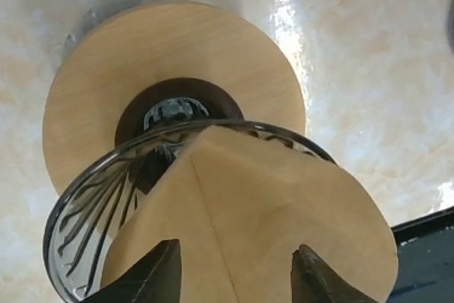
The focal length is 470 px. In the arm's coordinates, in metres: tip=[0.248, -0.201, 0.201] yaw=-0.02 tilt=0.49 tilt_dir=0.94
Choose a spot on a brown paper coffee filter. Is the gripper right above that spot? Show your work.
Brown paper coffee filter: at (241, 198)
Going straight down, the gripper lands at: (233, 256)
Gap right in the image ~ 0.002 m
Gap up in the image ~ 0.022 m
Image right, in the arm's axes = (cos(yaw), sin(yaw)) = (cos(-0.02), sin(-0.02)) = (1.000, -0.020)
Image up, in the arm's axes = (-sin(yaw), cos(yaw)) = (0.020, 1.000)
Move = gap right * image right + gap up * image up = 0.002 * (1.000, -0.020) + 0.022 * (0.020, 1.000) = (0.002, 0.022) m
Target = tip + move = (0.248, -0.201) + (0.002, 0.022) = (0.250, -0.179) m
Distance to move = sqrt(0.002**2 + 0.022**2) = 0.022 m
Lined up (within 0.02 m)? 0.022 >= 0.02, so no
